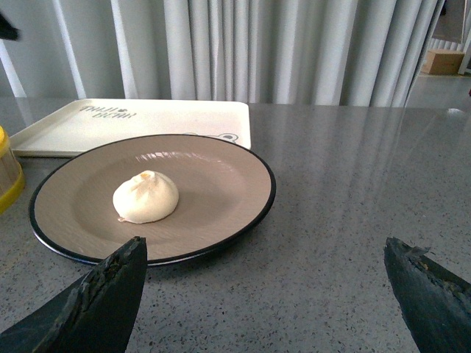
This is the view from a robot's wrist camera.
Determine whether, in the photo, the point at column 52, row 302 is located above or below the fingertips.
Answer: Below.
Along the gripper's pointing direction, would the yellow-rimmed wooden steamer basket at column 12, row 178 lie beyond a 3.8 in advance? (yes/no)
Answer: Yes.
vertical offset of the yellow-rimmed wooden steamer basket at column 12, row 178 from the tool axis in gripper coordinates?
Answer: Down by 3.7 in.
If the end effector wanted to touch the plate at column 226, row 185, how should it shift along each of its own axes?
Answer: Left by 0.8 in, down by 3.8 in, forward by 7.9 in.
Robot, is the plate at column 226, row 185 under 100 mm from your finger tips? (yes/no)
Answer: No.
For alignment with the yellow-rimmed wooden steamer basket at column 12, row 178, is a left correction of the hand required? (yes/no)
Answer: Yes.
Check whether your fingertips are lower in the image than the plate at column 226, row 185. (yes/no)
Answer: Yes.
